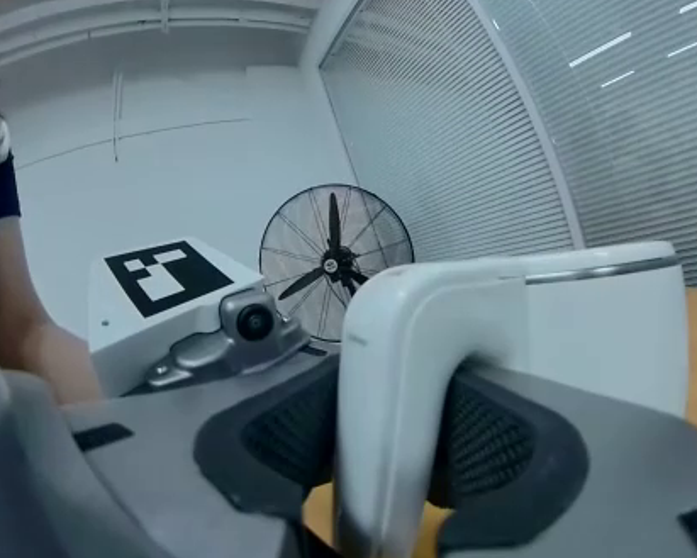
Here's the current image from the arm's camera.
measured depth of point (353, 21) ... 0.96 metres
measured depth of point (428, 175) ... 1.02 metres
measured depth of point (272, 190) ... 1.44 metres
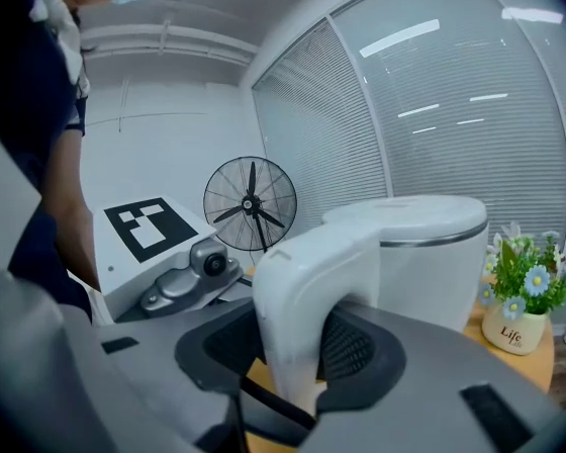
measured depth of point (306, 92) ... 0.90 metres
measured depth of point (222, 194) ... 1.14 metres
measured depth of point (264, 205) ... 1.22 metres
